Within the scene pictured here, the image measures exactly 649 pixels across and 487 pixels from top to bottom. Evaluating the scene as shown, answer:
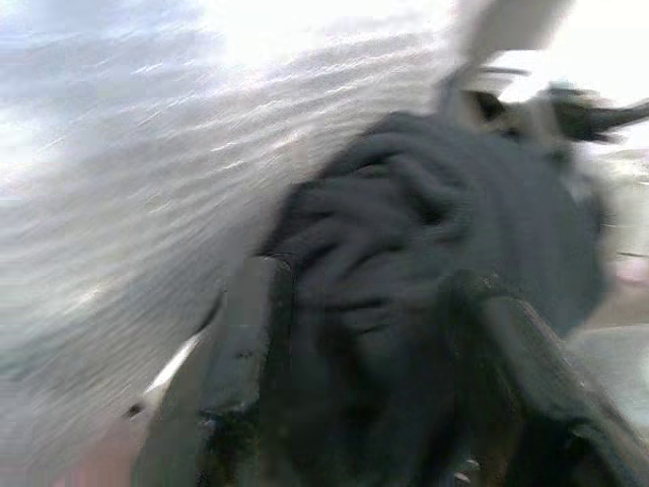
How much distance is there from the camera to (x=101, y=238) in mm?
117

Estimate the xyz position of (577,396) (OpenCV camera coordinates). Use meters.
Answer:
(0.035, 0.022, 0.058)

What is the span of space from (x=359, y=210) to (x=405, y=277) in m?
0.035

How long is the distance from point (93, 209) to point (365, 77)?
0.353 feet

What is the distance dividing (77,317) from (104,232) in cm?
3.5

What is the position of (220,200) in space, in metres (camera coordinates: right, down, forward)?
(-0.038, -0.015, 0.144)

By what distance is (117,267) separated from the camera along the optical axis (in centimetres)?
12.9

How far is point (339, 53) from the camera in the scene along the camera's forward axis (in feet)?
0.465

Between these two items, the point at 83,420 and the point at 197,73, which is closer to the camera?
the point at 197,73

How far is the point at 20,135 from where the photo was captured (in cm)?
9.1

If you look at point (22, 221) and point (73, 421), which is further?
point (73, 421)

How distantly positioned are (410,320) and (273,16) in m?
0.091

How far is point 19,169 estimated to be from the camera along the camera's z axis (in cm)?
9.5

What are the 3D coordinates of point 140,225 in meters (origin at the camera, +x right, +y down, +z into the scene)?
(-0.057, -0.005, 0.124)

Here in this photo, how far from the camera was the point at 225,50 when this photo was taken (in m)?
0.109

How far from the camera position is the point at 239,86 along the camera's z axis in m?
0.120

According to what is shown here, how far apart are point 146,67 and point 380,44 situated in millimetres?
91

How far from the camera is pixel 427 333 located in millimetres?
107

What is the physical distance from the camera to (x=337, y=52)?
0.141 meters

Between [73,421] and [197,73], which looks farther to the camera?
[73,421]

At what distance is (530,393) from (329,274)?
0.256ft
